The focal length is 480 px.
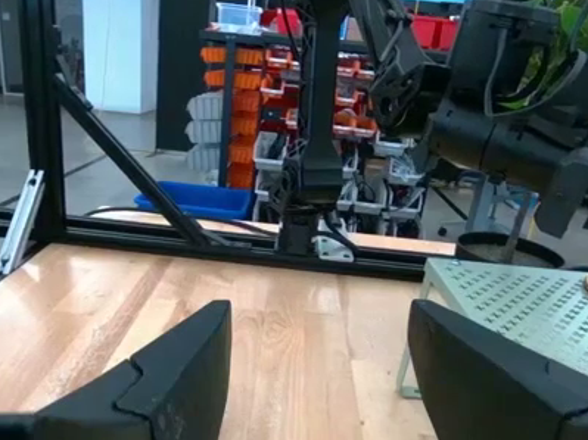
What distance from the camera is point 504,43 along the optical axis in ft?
1.211

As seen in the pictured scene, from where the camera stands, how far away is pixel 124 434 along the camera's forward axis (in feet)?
0.162

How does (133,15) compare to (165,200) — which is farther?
(133,15)

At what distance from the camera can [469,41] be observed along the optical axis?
1.251 feet

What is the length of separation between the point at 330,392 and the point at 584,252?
3.611 m

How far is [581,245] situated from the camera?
11.723 feet

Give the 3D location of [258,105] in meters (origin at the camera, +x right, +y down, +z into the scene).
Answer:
(-0.189, -0.594, 2.484)

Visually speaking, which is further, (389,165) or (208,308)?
(389,165)

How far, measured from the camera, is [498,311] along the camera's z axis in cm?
33.1

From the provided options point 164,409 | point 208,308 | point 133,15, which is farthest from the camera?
point 133,15

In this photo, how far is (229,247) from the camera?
68.5 cm

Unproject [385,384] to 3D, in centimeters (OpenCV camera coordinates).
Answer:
(8.7, 15.9, 45.7)

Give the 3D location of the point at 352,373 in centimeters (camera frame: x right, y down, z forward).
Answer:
(5.7, 15.2, 46.8)

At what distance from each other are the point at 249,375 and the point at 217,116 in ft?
7.973

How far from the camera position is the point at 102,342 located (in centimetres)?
46.6

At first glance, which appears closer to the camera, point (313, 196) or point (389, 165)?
point (313, 196)

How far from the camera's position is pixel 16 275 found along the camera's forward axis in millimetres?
577

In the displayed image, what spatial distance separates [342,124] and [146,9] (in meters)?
3.311

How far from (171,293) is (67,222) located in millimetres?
241

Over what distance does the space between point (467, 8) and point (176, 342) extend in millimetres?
392

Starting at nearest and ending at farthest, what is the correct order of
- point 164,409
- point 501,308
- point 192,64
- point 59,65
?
point 164,409
point 501,308
point 59,65
point 192,64

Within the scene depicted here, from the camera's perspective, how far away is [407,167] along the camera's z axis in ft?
7.633

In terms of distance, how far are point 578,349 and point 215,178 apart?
9.031ft
